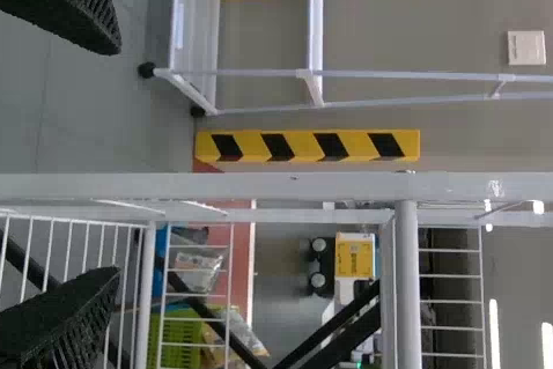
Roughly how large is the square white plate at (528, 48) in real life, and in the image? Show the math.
Actual span ≈ 13.0 cm
Edges: (504, 48), (545, 48)
Span in pixels = 545 - 504 = 41 px
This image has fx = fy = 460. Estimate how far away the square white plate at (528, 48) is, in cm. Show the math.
Depth = focal length * actual span / span in pixels = 460 * 13.0 / 41 = 145.9 cm
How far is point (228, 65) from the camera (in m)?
1.694
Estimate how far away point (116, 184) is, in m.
0.275
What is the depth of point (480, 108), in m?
1.504
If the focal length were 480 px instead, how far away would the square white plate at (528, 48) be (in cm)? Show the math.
Depth = focal length * actual span / span in pixels = 480 * 13.0 / 41 = 152.2 cm
